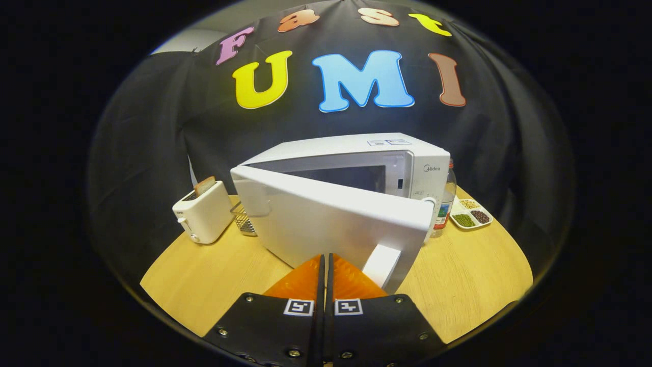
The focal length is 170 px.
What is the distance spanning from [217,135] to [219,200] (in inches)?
16.23

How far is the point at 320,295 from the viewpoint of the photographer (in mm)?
80

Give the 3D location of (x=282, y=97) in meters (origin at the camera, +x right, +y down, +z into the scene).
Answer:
(-0.187, -0.414, 0.538)

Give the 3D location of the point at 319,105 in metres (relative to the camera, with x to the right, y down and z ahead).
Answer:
(-0.042, -0.357, 0.540)

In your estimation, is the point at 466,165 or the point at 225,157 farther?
the point at 225,157

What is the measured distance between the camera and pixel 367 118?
0.535 metres

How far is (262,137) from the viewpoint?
2.044ft

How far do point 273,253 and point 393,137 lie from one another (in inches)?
16.89

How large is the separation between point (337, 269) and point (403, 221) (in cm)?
6.5

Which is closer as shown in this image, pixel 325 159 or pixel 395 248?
pixel 395 248

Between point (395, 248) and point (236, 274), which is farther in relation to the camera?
point (236, 274)

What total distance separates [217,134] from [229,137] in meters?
0.083

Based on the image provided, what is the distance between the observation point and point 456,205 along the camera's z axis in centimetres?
42.0

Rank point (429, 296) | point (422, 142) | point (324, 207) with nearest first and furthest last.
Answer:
point (324, 207) < point (429, 296) < point (422, 142)

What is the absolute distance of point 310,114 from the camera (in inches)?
22.10

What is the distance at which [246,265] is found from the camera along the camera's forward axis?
1.075ft

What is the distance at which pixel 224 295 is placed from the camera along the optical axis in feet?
0.770

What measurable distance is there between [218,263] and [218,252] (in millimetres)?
56

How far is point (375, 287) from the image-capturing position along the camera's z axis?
8.6 centimetres

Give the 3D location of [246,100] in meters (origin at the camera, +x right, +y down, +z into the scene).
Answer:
(-0.362, -0.442, 0.553)

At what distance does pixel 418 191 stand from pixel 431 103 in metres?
0.477

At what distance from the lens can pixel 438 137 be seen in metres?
0.513

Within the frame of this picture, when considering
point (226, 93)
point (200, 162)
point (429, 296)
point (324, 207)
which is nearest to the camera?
point (324, 207)
